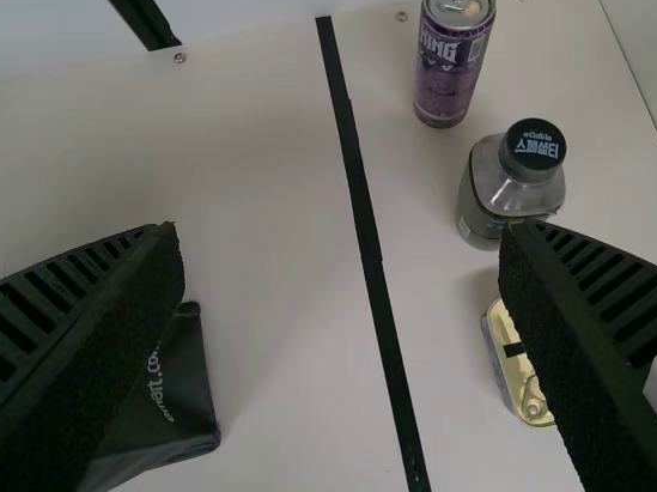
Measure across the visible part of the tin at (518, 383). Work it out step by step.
True span ≈ 9.2 cm
Opposite edges: (488, 309), (535, 426)
Span in the image = sqrt((535 - 488)^2 + (426 - 309)^2) = 126 px
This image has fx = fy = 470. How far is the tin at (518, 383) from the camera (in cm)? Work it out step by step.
Distance = focal length * true span / span in the image = 470 * 9.2 / 126 = 34.3 cm
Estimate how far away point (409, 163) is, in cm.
47.6
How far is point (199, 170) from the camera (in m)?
0.48
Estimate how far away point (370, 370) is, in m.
0.41
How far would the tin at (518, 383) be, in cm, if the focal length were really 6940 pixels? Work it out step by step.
Distance = focal length * true span / span in the image = 6940 * 9.2 / 126 = 506.7 cm
